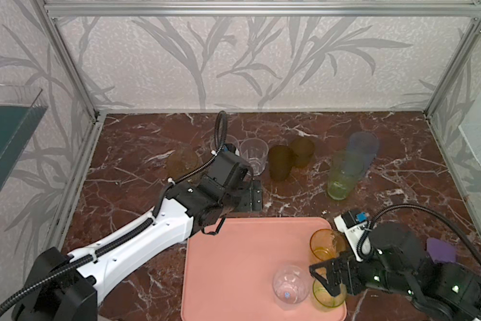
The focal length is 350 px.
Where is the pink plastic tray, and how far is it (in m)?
(227, 282), 0.856 m
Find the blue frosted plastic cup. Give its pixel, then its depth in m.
(362, 148), 1.007 m
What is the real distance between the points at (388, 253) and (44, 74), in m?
0.988
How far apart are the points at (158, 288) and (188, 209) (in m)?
0.402
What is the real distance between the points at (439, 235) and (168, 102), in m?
0.944
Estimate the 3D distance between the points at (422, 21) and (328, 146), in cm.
45.4
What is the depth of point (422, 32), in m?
1.059
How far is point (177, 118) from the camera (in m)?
1.226
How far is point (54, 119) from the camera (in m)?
1.059
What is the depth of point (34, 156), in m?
0.967
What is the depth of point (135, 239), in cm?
49.6
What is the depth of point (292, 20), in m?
1.027
